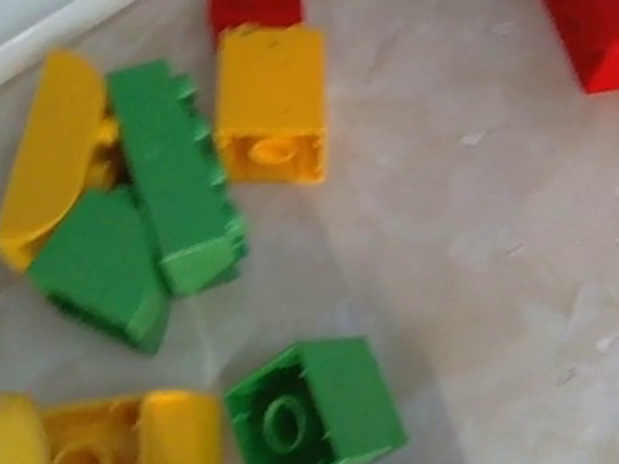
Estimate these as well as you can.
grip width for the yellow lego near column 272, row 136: 31 mm
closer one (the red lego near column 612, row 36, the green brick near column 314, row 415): the green brick
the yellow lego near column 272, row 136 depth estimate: 224 mm
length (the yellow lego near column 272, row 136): 48 mm
